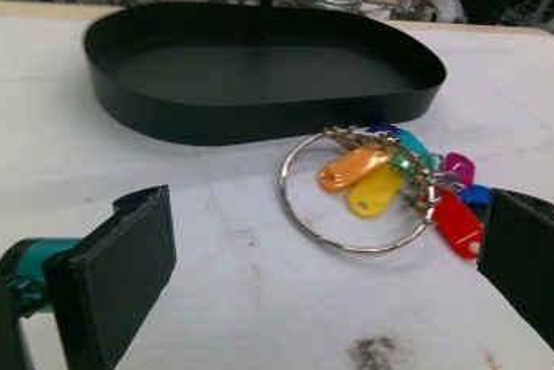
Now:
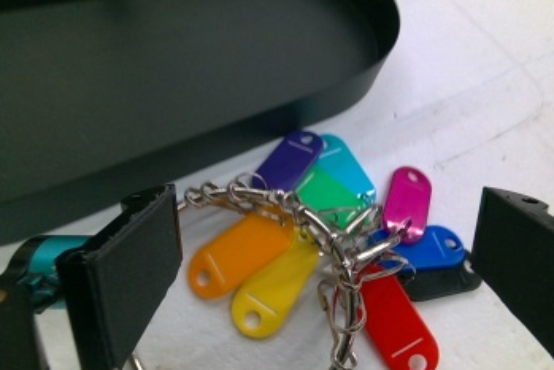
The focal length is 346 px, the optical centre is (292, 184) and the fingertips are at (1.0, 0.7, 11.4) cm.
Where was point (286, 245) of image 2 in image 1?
[383, 166]
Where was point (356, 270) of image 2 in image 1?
[431, 180]
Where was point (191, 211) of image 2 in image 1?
[322, 142]
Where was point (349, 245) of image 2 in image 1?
[427, 166]
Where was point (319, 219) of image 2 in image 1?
[406, 152]
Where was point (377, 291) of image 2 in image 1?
[444, 201]
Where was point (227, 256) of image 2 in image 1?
[346, 168]
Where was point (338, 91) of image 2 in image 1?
[408, 102]
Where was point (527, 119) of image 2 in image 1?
[543, 146]
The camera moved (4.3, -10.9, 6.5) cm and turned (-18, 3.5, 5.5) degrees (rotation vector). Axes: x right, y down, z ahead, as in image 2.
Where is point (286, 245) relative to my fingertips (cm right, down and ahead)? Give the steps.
Match in image 1: (383, 166)
Lens distortion: small
With the camera's turn undone = (383, 166) rotated by (18, -3.5, -5.5) degrees = (359, 44)
Disparity in y = 44 - 245 = -201 px
Pixels from centre = 44 - 184 = -140 px
Depth = (focal length · move down - pixels from centre · move ahead) / disparity = (346 · (-10.9) - (-140) · 6.5) / (-201) = (-3771.4 - (-910)) / (-201) = -2861.4 / (-201) = 14.2 cm
Right of the camera = (x - centre x) · depth / focal length = (286 - 292) · 14.2 / 346 = -0.2 cm
Down from the camera = (y - centre y) · depth / focal length = (245 - 184) · 14.2 / 346 = 2.5 cm
From the fingertips = (right, down, depth) - fingertips = (-0.2, 2.5, 14.2) - (1.0, 0.7, 11.4) = (-1.2, 1.8, 2.8) cm
Between the fingers? no
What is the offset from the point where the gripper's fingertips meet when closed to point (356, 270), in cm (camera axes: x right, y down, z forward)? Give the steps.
Match in image 1: (431, 180)
Lens distortion: small
With the camera's turn undone = (431, 180) rotated by (18, -3.5, -5.5) degrees = (408, 55)
Disparity in y = 55 - 270 = -215 px
Pixels from centre = 55 - 184 = -129 px
Depth = (focal length · move down - pixels from centre · move ahead) / disparity = (346 · (-10.9) - (-129) · 6.5) / (-215) = (-3771.4 - (-838.5)) / (-215) = -2932.9 / (-215) = 13.6 cm
Right of the camera = (x - centre x) · depth / focal length = (356 - 292) · 13.6 / 346 = 2.5 cm
Down from the camera = (y - centre y) · depth / focal length = (270 - 184) · 13.6 / 346 = 3.4 cm
From the fingertips = (right, down, depth) - fingertips = (2.5, 3.4, 13.6) - (1.0, 0.7, 11.4) = (1.5, 2.7, 2.2) cm
Between the fingers? no
